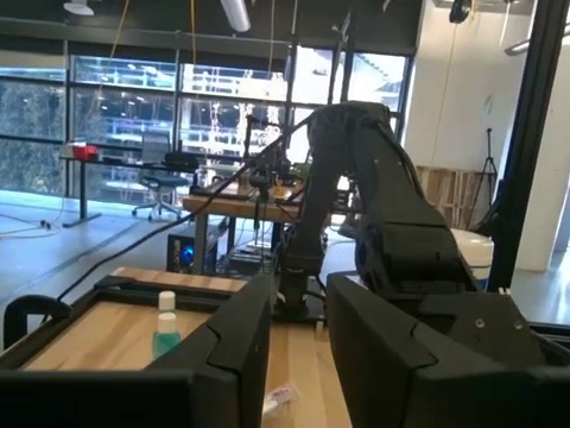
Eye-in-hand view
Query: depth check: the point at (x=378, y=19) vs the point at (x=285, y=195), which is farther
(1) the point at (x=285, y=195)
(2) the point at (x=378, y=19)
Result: 2
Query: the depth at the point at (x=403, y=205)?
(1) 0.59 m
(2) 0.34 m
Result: 2
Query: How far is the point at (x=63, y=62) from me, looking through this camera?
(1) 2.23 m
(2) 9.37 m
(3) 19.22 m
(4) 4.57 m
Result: 4
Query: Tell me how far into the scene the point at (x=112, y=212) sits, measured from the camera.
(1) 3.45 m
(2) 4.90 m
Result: 2
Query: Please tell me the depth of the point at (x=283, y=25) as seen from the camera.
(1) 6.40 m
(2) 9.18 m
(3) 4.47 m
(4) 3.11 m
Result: 3
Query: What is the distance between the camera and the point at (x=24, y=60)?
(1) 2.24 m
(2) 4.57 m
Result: 2
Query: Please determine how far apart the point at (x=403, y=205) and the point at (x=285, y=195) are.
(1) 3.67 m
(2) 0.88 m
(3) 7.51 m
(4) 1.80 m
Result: 4
